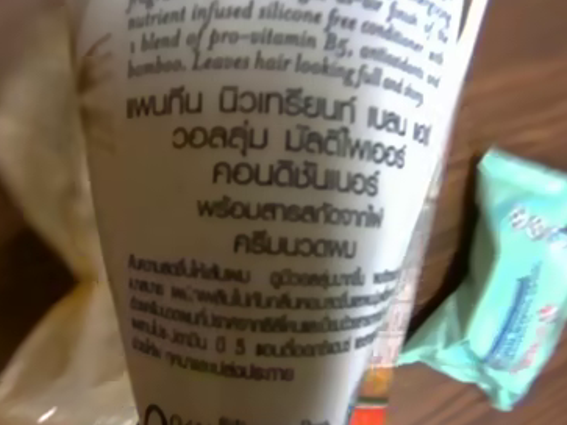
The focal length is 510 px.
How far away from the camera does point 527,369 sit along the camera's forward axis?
28.6 cm

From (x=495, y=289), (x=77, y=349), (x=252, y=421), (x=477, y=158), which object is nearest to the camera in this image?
(x=252, y=421)

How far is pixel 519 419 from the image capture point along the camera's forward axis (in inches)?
12.82

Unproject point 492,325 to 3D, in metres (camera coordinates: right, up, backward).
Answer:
(0.106, -0.058, -0.270)

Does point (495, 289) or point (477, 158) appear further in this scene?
point (477, 158)

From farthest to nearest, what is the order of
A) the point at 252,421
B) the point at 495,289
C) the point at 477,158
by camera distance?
the point at 477,158
the point at 495,289
the point at 252,421

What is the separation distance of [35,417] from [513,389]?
0.815 feet

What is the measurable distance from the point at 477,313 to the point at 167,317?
0.24m

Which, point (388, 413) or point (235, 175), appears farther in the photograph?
point (388, 413)

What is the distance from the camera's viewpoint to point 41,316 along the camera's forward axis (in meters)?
0.23

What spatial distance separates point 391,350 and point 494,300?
0.06 metres

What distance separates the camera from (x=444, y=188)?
0.941ft

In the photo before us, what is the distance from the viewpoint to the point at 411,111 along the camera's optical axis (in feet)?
0.21

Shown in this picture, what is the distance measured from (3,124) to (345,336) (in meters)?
0.20

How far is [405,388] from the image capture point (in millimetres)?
297

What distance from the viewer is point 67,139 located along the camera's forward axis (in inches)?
8.11

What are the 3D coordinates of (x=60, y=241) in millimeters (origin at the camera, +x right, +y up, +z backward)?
(-91, -12, -198)

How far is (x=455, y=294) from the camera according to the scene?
283 millimetres

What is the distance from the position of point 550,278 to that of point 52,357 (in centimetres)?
25.0

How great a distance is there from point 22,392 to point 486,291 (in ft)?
0.73

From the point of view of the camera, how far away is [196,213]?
57 mm

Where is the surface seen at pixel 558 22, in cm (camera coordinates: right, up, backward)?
(14.6, 10.1, -29.4)

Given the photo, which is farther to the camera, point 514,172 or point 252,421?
point 514,172
